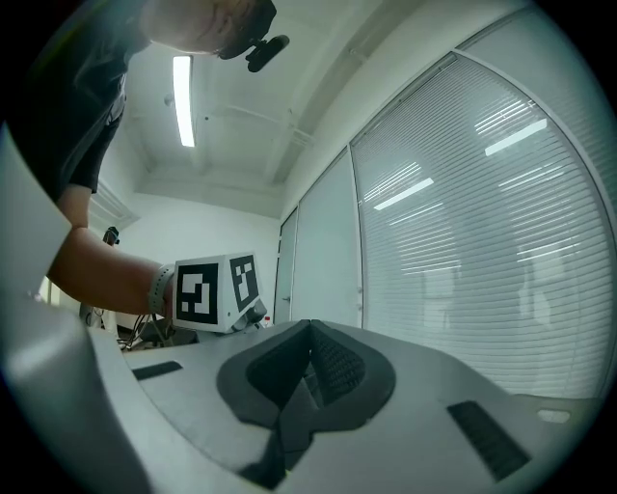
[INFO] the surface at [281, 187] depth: 10.2 ft
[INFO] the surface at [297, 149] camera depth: 7.8 ft
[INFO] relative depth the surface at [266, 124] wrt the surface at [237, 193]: -2.7 ft
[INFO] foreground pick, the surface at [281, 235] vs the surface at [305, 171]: the surface at [305, 171]
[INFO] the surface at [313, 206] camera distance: 5.1 ft
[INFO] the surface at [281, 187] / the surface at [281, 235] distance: 4.0 ft
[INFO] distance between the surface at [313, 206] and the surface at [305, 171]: 2.8 ft
